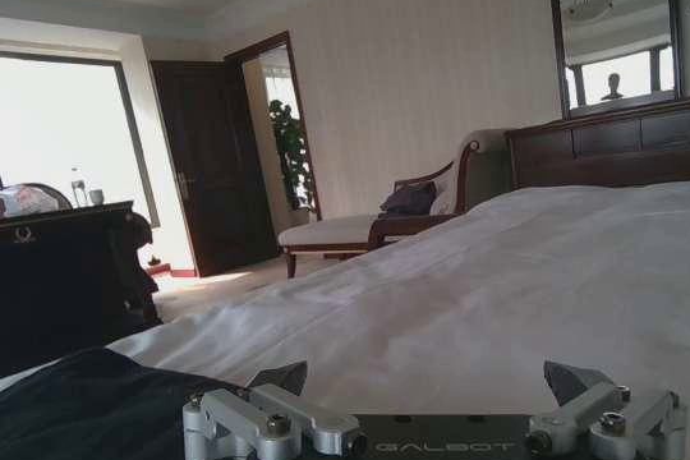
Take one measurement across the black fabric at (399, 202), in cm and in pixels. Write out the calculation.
Physical span ~ 39.9 cm
Opposite edges: (380, 206), (435, 196)
Span in the image = sqrt((435 - 380)**2 + (206 - 196)**2) = 56 px
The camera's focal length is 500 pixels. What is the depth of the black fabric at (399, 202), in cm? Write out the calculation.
Distance = focal length * physical span / span in the image = 500 * 39.9 / 56 = 356.2 cm
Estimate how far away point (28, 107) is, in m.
4.591
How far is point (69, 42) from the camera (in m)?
4.438
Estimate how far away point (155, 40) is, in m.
4.517
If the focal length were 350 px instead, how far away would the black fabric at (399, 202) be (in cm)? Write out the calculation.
Distance = focal length * physical span / span in the image = 350 * 39.9 / 56 = 249.4 cm
